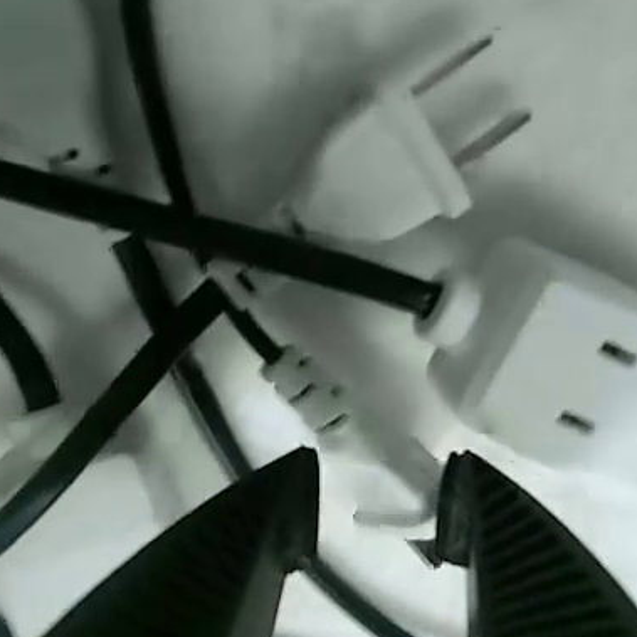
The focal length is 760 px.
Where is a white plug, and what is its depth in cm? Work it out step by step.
Position in the image: (563, 363)
Edge pixels: (537, 459), (624, 286)
Span in pixels = √((624 - 537)² + (459 - 286)²) = 194 px
Actual span ≈ 3.1 cm
Depth = focal length · actual span / span in pixels = 760 · 3.1 / 194 = 12.1 cm
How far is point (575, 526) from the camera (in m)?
0.155
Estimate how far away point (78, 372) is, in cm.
13.2
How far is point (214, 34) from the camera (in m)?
0.114
